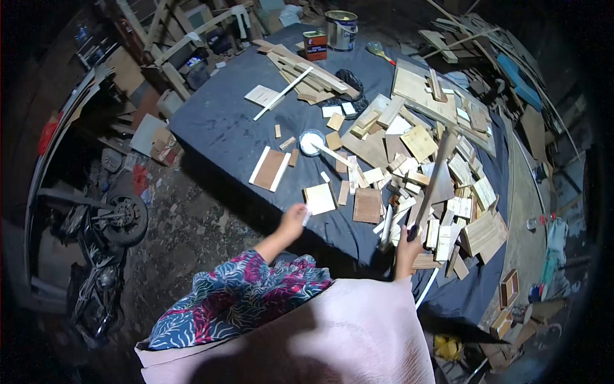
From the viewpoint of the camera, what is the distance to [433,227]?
55.2 centimetres

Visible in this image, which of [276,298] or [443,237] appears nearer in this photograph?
[276,298]

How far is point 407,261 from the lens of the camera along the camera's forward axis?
1.310ft

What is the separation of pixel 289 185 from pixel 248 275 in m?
0.38

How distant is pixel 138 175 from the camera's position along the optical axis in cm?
169.0

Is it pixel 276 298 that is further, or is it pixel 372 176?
pixel 372 176

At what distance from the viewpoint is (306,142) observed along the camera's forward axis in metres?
0.69

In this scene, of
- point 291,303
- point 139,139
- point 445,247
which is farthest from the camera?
point 139,139

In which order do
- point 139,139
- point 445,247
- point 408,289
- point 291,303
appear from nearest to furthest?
point 291,303 → point 408,289 → point 445,247 → point 139,139

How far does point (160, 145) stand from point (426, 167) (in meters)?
2.27

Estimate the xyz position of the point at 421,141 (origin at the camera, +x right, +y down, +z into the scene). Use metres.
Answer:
(0.456, -0.195, 0.613)

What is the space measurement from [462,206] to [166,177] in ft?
7.48

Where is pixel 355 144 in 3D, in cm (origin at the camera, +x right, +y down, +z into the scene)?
(20.5, -18.3, 69.2)

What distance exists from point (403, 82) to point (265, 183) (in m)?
0.82

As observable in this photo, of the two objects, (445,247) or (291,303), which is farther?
(445,247)

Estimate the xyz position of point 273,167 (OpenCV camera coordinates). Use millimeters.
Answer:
(-95, -94, 698)

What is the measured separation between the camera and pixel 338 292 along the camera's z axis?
228mm

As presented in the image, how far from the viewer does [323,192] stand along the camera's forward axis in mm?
656

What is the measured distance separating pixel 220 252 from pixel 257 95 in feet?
3.76

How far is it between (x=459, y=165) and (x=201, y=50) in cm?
274.0

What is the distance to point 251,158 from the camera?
0.73 m

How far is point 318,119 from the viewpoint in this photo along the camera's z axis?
0.77 metres

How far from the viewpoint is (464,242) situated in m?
0.51
